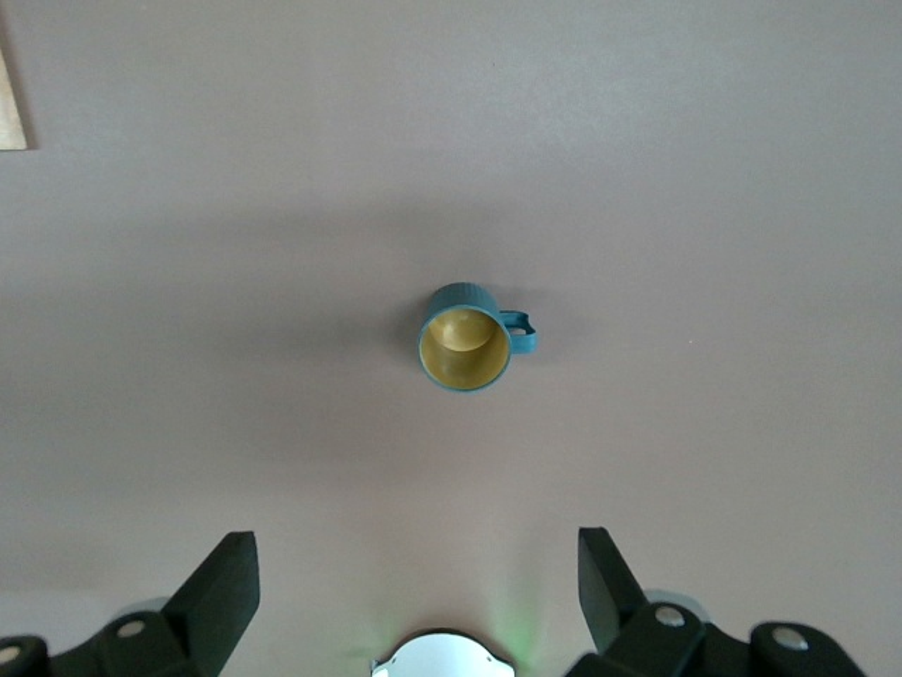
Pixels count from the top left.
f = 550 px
The cup near column 471, row 339 - up or down from the gripper axis in the wrist image? Answer in a sentence.
The gripper, to aim squarely at the cup near column 471, row 339, must move in the image up.
Right or left: which way to slide the gripper toward the cup near column 471, row 339? Answer in a sentence.
With respect to the fingers, the cup near column 471, row 339 is located on the right.
How far is it, along the gripper's heading, from the fingertips to the cup near column 471, row 339? [cm] Answer in a sentence.
In the gripper's forward direction, the gap from the tips to the cup near column 471, row 339 measures 40.6 centimetres.
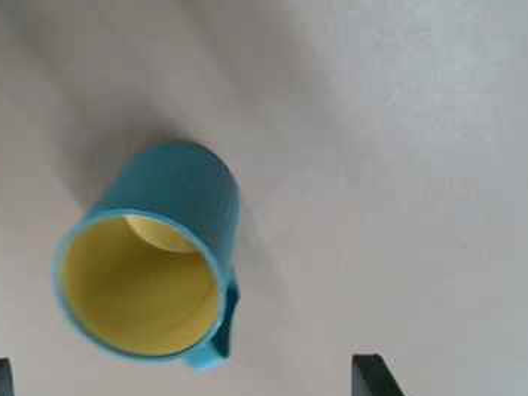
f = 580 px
Right or left: which way to slide the gripper toward the cup near column 143, row 271? Answer in a sentence.
With respect to the fingers, the cup near column 143, row 271 is located on the left.
How far is it, along the gripper's heading, from the fingertips to the cup near column 143, row 271? [cm] Answer in a sentence.
In the gripper's forward direction, the gap from the tips to the cup near column 143, row 271 measures 15.8 centimetres.
